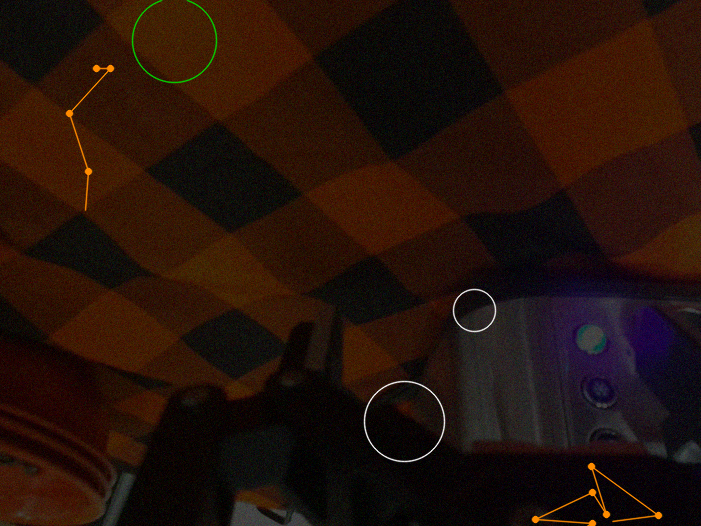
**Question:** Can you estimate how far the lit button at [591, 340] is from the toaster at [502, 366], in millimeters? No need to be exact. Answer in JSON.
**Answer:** {"value_mm": 32}

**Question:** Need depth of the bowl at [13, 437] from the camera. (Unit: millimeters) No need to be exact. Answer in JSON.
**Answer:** {"value_mm": 241}

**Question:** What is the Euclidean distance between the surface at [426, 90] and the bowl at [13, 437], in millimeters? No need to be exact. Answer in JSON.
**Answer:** {"value_mm": 226}

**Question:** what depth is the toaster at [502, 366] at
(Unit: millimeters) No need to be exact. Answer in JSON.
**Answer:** {"value_mm": 184}

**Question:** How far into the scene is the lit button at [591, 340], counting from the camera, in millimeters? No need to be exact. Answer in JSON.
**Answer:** {"value_mm": 181}

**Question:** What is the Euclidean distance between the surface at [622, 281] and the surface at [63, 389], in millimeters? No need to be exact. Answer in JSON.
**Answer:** {"value_mm": 259}

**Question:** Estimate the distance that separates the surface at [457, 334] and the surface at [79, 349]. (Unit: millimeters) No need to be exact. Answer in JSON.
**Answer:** {"value_mm": 194}

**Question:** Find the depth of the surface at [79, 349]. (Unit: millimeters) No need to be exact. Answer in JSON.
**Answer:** {"value_mm": 280}

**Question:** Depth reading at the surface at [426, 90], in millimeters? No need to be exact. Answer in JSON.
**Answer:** {"value_mm": 160}

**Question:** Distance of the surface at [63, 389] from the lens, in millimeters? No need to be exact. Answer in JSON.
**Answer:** {"value_mm": 272}

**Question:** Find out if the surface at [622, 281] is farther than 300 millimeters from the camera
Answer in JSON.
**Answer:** {"value": false}

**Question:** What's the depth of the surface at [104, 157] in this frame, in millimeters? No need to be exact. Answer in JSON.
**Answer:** {"value_mm": 197}

